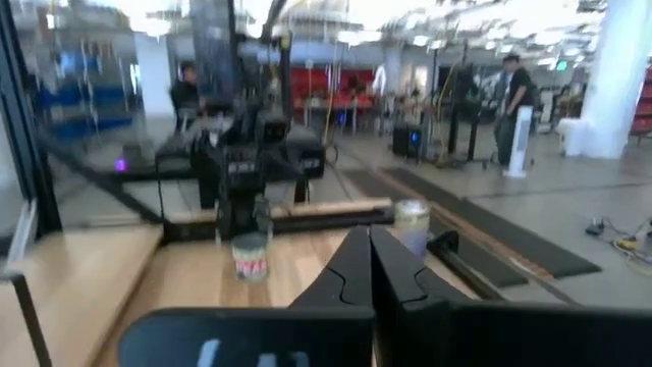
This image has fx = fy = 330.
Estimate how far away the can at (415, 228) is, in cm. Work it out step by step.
True size ≈ 6.0 cm
Edge pixels: (395, 227), (428, 229)
Apparent size = √((428 - 395)² + (229 - 227)²) = 33 px
Distance = focal length · true size / apparent size = 330 · 6.0 / 33 = 60.0 cm
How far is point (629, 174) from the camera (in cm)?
444.3
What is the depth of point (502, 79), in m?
4.585
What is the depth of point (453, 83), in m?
4.719
